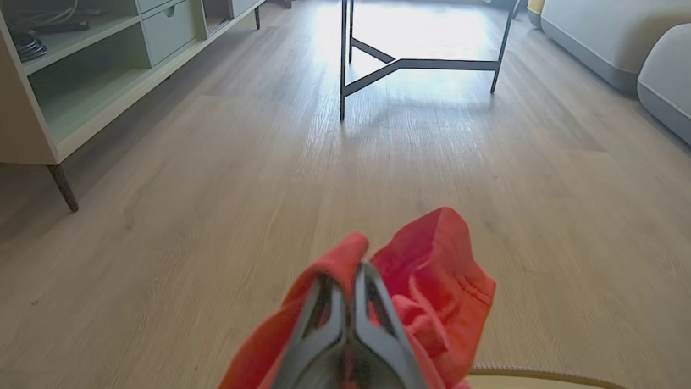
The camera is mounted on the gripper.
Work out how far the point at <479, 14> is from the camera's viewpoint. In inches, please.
It's roughly 121.7 in from the lens.
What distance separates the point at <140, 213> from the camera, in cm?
Somewhere near 106.5 cm.
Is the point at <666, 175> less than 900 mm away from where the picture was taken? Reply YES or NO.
NO
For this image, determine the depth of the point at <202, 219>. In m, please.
Depth: 1.046 m.
